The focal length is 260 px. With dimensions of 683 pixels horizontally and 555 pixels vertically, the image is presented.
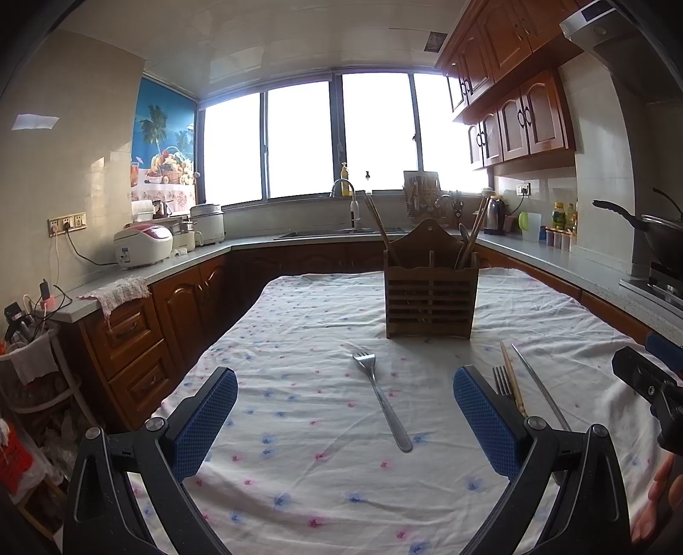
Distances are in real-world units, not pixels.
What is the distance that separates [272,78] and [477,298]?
8.109 ft

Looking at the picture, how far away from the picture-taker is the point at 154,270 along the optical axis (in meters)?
0.933

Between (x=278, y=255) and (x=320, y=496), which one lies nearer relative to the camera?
(x=320, y=496)

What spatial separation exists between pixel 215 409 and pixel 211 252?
1453 mm

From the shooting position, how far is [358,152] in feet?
6.391

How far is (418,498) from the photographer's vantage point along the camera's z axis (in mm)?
152

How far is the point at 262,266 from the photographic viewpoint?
4.958 feet

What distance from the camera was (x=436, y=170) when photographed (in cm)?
193.6

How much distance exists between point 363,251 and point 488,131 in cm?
122.1

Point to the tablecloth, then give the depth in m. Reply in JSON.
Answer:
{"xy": [298, 341], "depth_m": 0.417}

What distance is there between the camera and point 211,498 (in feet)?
0.472

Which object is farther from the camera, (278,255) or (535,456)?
(278,255)

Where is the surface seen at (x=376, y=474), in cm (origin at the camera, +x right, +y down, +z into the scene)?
(2.6, 15.2, 18.0)

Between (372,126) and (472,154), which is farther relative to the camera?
(372,126)

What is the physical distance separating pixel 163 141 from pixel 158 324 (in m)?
1.606

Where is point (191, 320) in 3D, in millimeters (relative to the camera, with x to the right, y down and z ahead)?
(-740, 134, 1095)

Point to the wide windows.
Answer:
[341, 136]

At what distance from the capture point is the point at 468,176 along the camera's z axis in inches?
75.16

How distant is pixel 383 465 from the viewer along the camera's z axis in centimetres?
18.9
